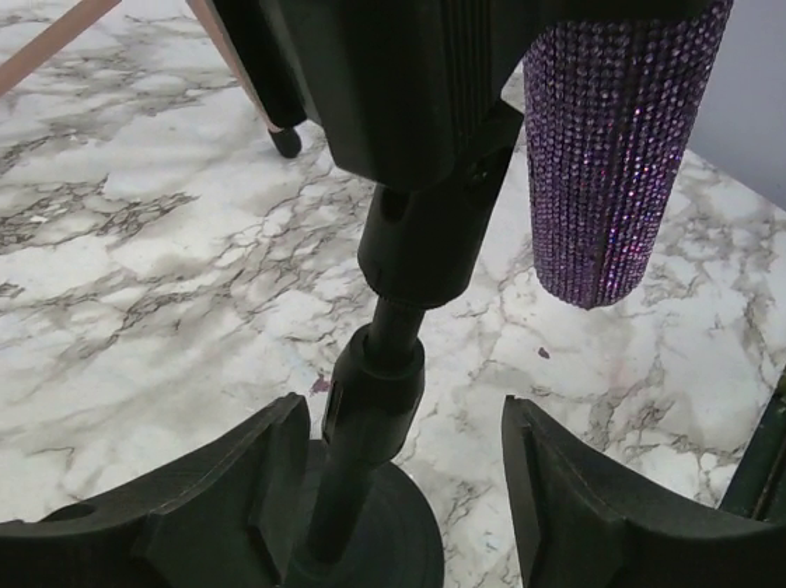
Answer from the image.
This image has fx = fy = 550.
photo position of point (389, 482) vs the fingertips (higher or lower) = Lower
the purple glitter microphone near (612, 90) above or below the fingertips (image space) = Above
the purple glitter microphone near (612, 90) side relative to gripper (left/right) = Right
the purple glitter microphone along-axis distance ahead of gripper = 24 millimetres
